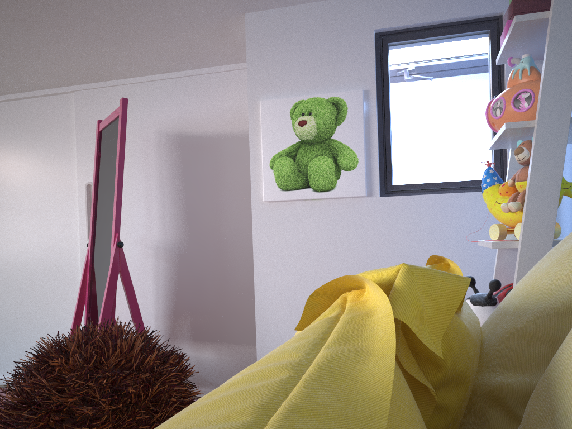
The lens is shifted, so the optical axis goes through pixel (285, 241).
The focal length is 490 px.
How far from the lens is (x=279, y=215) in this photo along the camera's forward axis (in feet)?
7.10

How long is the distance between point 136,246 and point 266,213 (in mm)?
968

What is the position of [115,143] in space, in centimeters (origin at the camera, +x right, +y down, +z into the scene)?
(-78, -45, 225)

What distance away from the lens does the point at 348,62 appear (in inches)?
81.5

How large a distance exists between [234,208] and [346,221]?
2.46 feet

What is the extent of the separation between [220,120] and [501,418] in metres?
2.34

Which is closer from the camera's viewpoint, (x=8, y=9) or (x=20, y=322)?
(x=8, y=9)

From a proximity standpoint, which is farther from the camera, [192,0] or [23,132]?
[23,132]

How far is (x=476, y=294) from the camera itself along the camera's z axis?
140 centimetres

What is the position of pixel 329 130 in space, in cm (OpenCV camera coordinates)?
(18, -47, 208)

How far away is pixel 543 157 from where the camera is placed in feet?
4.01

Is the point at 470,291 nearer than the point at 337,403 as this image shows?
No

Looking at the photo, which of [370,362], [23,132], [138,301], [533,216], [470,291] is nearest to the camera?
[370,362]

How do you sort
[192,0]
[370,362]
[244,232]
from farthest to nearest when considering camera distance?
1. [244,232]
2. [192,0]
3. [370,362]

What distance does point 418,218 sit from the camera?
2.01 m

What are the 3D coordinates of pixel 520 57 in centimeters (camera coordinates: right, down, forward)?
(72, -57, 152)

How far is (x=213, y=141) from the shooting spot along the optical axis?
2637mm

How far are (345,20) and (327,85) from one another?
274 mm

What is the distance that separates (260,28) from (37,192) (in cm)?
172

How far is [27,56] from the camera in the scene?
8.41 feet

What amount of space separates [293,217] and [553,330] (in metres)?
1.68

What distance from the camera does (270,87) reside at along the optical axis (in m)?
2.16

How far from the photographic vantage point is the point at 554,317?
50 centimetres
